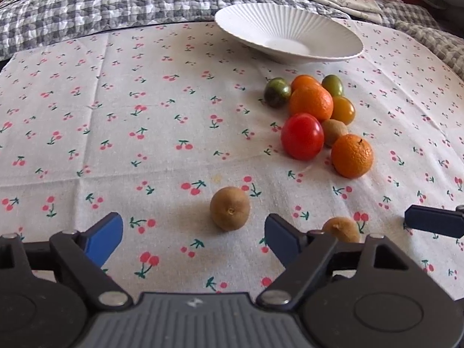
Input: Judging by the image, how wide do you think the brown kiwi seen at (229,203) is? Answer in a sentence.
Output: The span of the brown kiwi seen at (229,203) from edge to edge is 25 mm.
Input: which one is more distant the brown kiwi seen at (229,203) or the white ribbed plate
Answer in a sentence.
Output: Between the brown kiwi seen at (229,203) and the white ribbed plate, the more distant from the lens is the white ribbed plate.
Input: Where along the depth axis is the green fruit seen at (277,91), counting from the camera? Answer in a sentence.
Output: Along the camera's viewing axis, the green fruit seen at (277,91) is 257 mm out.
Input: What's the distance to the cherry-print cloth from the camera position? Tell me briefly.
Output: The scene depth at the cherry-print cloth is 257 mm.
